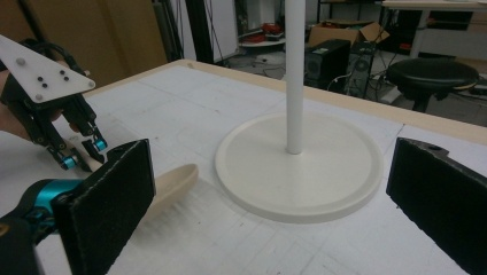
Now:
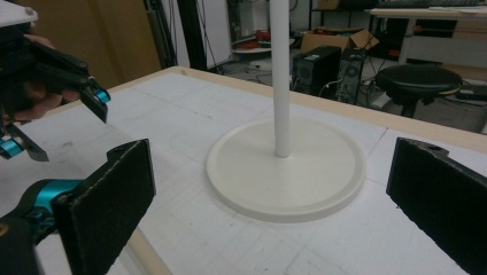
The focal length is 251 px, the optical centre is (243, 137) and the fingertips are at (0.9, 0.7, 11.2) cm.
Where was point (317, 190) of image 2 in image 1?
[332, 190]
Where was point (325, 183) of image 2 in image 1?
[340, 182]
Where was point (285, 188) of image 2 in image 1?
[297, 187]
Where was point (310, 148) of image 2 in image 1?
[323, 144]
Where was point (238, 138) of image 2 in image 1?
[247, 133]
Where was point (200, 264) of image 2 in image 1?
[209, 265]
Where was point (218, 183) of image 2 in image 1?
[227, 181]
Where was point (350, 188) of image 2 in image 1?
[367, 188]
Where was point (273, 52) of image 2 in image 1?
[287, 46]
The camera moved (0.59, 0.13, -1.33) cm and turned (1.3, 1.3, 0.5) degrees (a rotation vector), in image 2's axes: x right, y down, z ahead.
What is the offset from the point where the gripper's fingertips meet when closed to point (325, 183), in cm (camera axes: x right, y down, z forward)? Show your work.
In image 1: (340, 182)
Lens distortion: small
Corrected for the turn = (340, 182) rotated by (-1.3, -1.3, -0.5) degrees = (334, 187)
Shift in x = 334 − 325 = 9 px, too small to triangulate
Depth ≈ 28.2 cm
Right of the camera ≈ 9.3 cm
Down from the camera ≈ 5.3 cm
Offset = (right, down, depth) − fingertips = (9.3, 5.3, 28.2) − (0.9, 0.7, 11.2) = (8.4, 4.6, 17.0) cm
Would closing now pinch that exact spot? no
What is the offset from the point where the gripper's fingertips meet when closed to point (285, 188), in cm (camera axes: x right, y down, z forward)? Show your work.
In image 1: (297, 187)
Lens distortion: small
Corrected for the turn = (297, 187) rotated by (-1.3, -1.3, -0.5) degrees = (292, 192)
Shift in x = 292 − 285 = 7 px, too small to triangulate
Depth ≈ 28.3 cm
Right of the camera = (x − centre x) × depth / focal length = (285 − 243) × 28.3 / 251 = 4.7 cm
Down from the camera = (y − centre y) × depth / focal length = (188 − 137) × 28.3 / 251 = 5.8 cm
Offset = (right, down, depth) − fingertips = (4.7, 5.8, 28.3) − (0.9, 0.7, 11.2) = (3.8, 5.1, 17.1) cm
Would closing now pinch that exact spot? no
